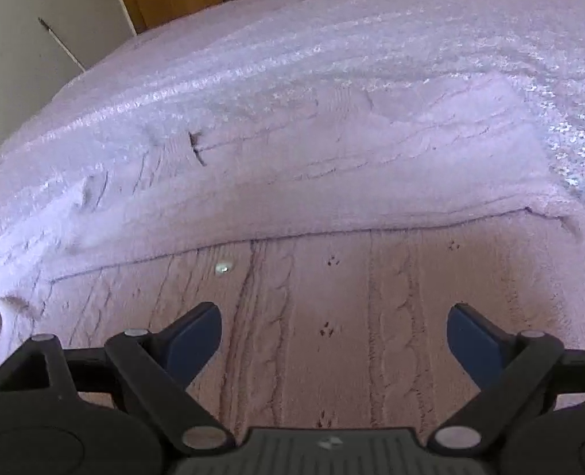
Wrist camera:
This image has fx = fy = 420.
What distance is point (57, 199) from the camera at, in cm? About 48.3 cm.
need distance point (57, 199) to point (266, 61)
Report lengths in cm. About 36.5 cm.
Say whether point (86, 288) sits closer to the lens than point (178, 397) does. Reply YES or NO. NO.
